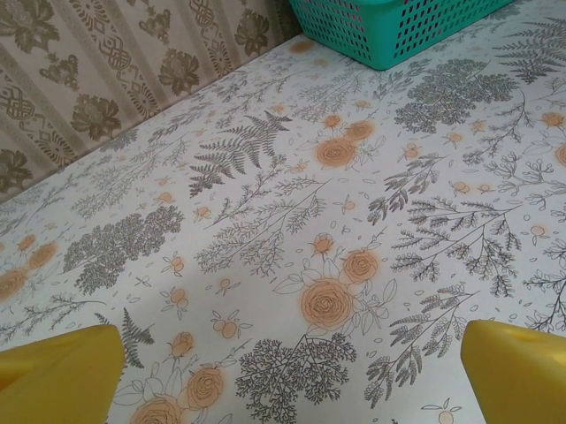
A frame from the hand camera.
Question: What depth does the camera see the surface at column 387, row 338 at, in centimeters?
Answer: 23.7

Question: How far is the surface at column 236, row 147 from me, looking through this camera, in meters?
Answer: 0.413

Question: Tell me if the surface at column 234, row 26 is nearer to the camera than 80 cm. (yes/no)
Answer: Yes.

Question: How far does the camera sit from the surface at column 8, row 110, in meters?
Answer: 0.434

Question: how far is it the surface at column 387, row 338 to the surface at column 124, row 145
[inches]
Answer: 16.4

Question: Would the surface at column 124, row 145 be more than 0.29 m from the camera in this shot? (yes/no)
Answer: Yes.

